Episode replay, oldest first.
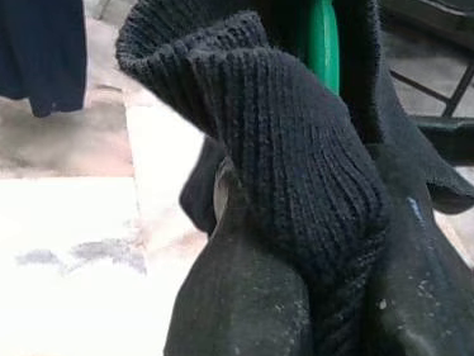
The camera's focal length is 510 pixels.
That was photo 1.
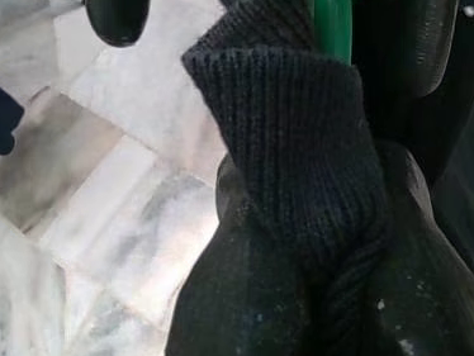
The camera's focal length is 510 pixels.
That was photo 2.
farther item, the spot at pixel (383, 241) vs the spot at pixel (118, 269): spot at pixel (118, 269)
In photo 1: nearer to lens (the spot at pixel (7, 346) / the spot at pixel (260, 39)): spot at pixel (260, 39)
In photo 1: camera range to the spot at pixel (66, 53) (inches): 37.7
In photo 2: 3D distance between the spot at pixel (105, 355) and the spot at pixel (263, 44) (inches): 38.1
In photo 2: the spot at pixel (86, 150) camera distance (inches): 42.2
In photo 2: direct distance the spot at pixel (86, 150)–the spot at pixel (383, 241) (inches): 41.9
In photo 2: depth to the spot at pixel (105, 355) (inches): 37.0
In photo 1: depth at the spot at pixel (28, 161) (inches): 41.7
